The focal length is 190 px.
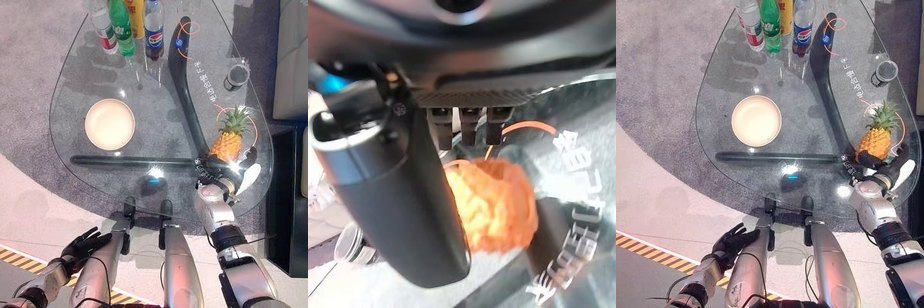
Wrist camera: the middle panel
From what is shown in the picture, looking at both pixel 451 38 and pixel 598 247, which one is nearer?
pixel 451 38

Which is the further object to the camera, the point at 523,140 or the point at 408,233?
the point at 523,140

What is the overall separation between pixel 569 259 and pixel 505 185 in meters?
0.084

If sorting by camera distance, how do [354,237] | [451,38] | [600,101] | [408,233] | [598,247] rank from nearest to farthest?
[451,38]
[408,233]
[598,247]
[600,101]
[354,237]

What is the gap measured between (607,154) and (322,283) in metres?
0.593

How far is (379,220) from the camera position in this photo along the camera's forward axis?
6.2 cm

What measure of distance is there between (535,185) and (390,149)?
0.203 meters

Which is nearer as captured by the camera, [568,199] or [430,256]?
[430,256]

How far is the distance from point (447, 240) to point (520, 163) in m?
0.196

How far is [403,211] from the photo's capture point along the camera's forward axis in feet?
0.203

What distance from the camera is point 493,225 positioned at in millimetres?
169

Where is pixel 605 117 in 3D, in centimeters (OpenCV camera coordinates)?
(15.0, -3.8, 21.4)

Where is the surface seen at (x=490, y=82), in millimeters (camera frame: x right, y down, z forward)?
(8, -21, 59)

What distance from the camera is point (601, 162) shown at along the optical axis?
19.5cm

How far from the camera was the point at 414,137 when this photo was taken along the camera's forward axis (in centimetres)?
6.0

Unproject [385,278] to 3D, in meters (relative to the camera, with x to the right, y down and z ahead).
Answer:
(-0.125, 0.202, 0.303)

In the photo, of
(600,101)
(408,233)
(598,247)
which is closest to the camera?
(408,233)

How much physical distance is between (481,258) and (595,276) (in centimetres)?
10.8

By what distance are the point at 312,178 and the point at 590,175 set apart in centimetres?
75.5

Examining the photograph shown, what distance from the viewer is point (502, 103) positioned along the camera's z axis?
81 millimetres

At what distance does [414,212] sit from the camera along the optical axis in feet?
0.210

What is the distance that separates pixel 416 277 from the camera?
3.05 inches

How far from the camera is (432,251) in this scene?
0.240 ft
